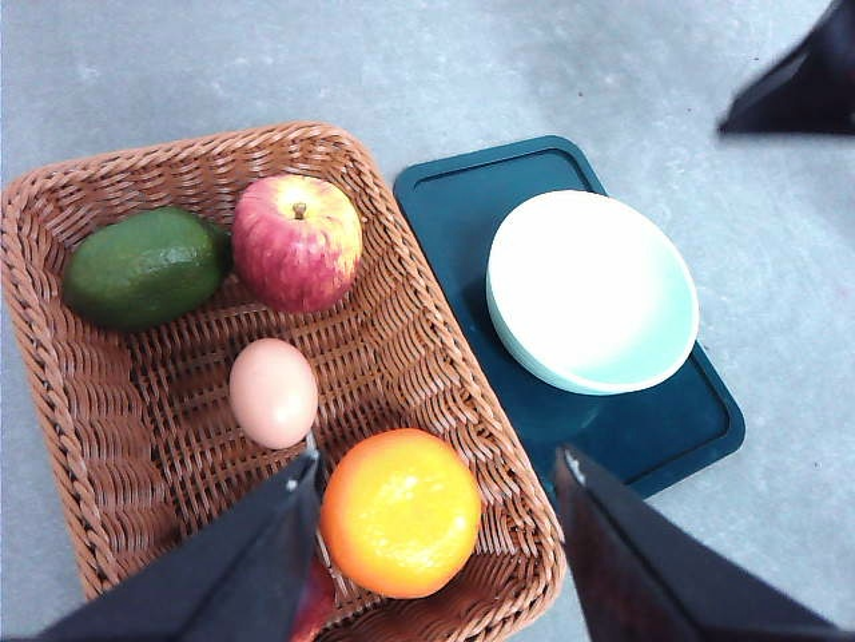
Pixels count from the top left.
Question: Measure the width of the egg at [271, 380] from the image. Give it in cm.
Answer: Maybe 4.3 cm.

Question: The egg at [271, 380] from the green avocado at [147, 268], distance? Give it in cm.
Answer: Just about 8.3 cm.

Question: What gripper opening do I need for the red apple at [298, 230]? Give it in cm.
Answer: Roughly 6.7 cm.

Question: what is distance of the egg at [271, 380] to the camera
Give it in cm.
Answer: The egg at [271, 380] sits about 30.8 cm away.

